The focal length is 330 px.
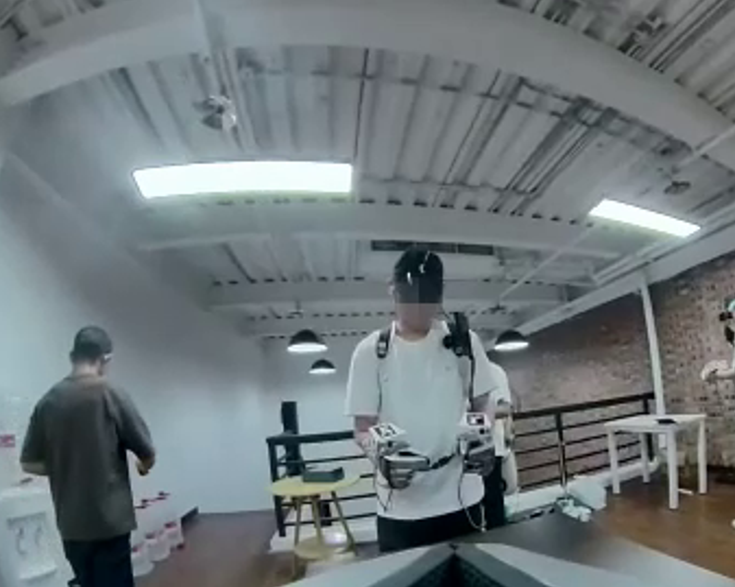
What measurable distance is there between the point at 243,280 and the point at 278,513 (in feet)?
10.46

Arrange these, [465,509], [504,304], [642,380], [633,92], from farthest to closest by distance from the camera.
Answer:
[504,304] → [642,380] → [633,92] → [465,509]

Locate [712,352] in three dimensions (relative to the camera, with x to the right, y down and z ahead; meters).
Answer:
(3.617, 0.438, 2.255)

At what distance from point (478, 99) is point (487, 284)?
319.6 cm

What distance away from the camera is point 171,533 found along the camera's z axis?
2.40 m

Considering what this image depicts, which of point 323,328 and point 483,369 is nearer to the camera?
point 483,369

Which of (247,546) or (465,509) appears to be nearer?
(465,509)

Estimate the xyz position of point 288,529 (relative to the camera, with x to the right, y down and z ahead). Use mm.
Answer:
(-818, 2046, 2526)

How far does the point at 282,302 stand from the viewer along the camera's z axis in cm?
471.8

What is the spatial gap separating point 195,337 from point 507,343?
422.2 cm

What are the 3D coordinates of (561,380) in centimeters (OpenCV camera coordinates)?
(330.2, 142.1, 482.0)

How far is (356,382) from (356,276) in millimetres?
3848

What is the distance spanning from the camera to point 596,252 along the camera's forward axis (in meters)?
3.21

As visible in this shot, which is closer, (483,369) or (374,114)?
(483,369)

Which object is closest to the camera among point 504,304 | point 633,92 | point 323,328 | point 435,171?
point 633,92

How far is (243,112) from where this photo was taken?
82.15 inches

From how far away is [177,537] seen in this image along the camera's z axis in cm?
245.5

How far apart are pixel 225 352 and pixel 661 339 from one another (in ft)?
19.80

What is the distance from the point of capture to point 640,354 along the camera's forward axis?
3.28m

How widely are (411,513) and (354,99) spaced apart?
2.24 meters

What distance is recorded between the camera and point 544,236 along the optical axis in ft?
10.46

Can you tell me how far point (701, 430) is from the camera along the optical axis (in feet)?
5.82

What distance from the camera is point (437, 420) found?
89.3 cm
